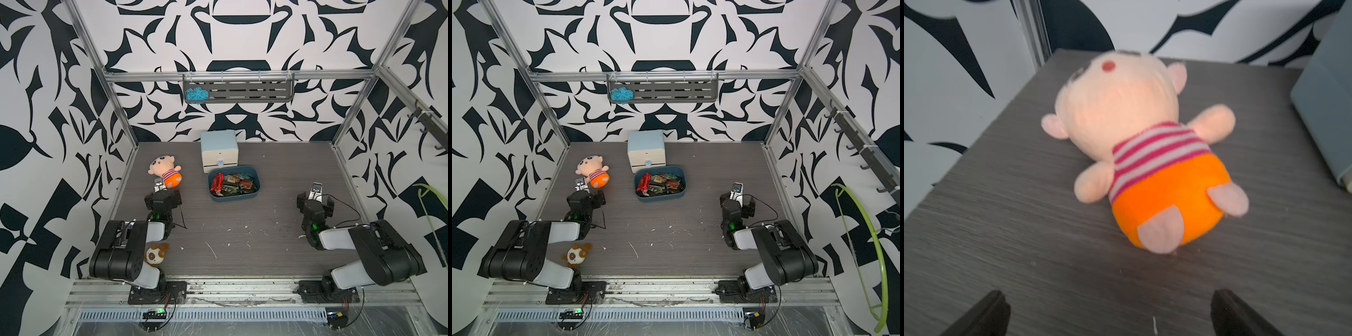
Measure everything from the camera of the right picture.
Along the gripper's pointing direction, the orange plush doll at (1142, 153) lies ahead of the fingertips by 8.8 centimetres.
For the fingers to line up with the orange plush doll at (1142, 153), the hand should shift 2.8 centimetres right.
